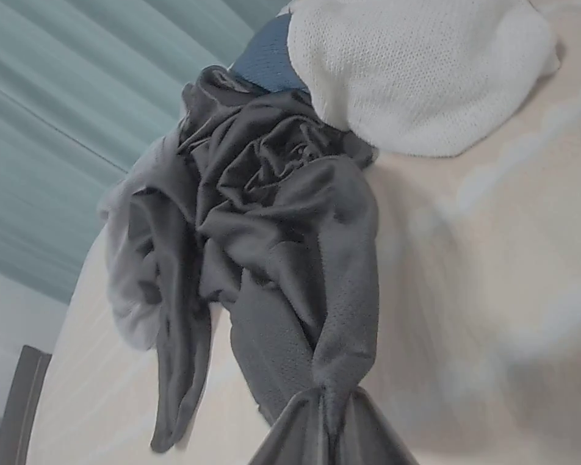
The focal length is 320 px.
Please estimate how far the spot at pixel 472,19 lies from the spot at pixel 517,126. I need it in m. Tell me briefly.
Around 0.061 meters.
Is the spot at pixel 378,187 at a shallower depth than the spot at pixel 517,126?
no
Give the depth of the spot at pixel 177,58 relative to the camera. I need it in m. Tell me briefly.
Estimated at 1.250 meters.
